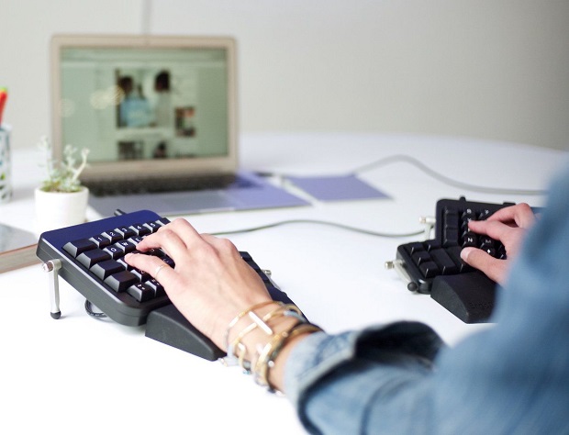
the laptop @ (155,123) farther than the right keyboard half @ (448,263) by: 0.57 m
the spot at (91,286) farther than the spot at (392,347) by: 0.16 m
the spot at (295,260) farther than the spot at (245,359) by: 0.35 m
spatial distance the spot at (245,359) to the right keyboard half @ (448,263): 0.34 m
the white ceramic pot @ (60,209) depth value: 1.37 m
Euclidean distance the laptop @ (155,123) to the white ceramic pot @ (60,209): 0.45 m
